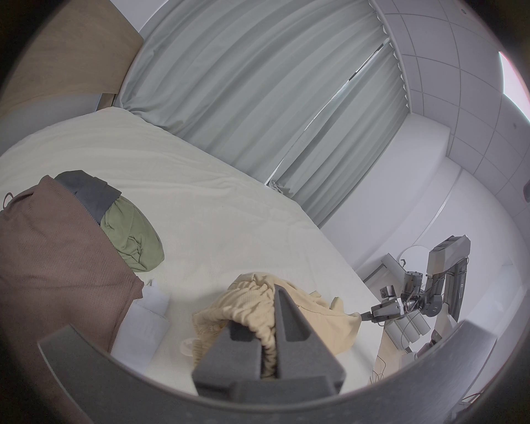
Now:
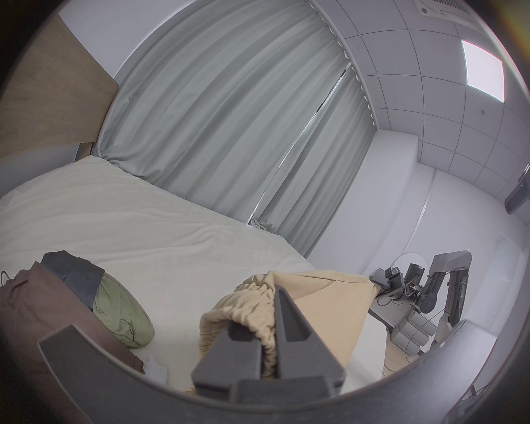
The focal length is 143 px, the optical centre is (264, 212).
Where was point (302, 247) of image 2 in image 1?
[317, 216]
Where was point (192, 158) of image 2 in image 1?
[216, 111]
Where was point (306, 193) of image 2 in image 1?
[328, 162]
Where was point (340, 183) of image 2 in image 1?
[364, 159]
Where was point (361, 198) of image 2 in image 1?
[383, 179]
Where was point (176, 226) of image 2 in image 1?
[196, 171]
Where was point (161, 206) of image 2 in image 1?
[183, 153]
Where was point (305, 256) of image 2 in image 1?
[319, 226]
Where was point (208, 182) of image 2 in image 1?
[230, 137]
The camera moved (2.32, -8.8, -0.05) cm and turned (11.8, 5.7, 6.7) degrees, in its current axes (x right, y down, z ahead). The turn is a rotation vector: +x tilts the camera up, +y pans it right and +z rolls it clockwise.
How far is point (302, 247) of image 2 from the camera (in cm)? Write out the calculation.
Match in image 1: (317, 216)
Lens distortion: small
Without the rotation = (317, 216) rotated by (-11.8, -5.7, -6.7) degrees = (304, 240)
Parallax in y = 240 - 247 = -7 px, too small to triangulate
Estimated depth ~ 209.8 cm
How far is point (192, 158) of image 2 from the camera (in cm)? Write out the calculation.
Match in image 1: (216, 111)
Lens distortion: too large to triangulate
Estimated depth ~ 94.3 cm
